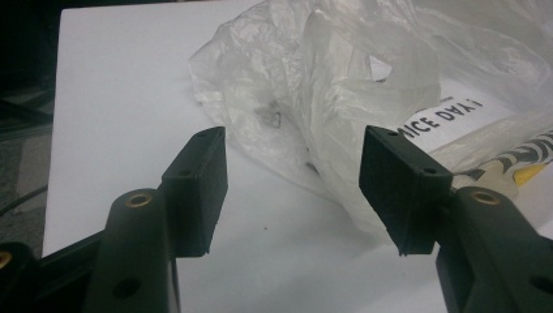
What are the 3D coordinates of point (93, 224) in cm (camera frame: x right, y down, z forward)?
(-9.8, 3.6, 15.0)

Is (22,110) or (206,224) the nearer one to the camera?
(206,224)

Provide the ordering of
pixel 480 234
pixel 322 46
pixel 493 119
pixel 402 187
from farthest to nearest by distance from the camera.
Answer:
pixel 493 119
pixel 322 46
pixel 402 187
pixel 480 234

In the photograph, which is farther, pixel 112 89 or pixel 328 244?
pixel 112 89

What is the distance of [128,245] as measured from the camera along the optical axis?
59 millimetres

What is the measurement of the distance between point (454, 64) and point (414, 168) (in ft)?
0.956

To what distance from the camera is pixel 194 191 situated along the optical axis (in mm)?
76

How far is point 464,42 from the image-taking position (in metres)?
0.297

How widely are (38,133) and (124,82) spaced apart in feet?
3.754

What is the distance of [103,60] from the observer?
265 millimetres

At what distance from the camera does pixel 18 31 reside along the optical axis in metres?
1.117

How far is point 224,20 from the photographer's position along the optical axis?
0.362 metres

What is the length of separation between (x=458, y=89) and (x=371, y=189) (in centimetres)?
25.1

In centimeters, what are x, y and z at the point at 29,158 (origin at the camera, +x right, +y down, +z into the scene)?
(-87.6, 0.5, 99.5)

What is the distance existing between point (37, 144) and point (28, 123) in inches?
4.91

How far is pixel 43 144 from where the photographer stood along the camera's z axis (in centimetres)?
104.6

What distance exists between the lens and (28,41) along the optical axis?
1.152 meters
